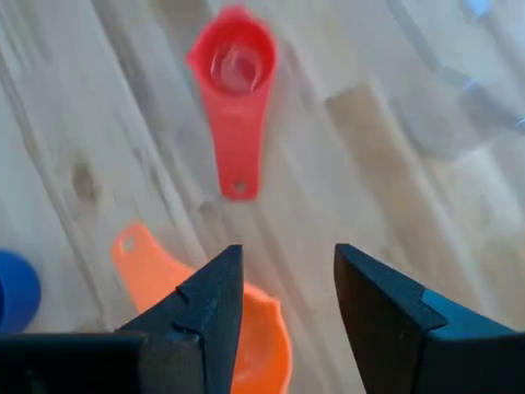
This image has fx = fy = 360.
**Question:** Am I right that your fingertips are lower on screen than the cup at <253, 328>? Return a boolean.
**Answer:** false

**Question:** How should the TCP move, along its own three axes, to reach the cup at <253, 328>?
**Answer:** left 1.4 cm, down 9.6 cm, forward 7.9 cm

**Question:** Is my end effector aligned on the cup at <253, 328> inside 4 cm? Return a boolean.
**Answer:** false

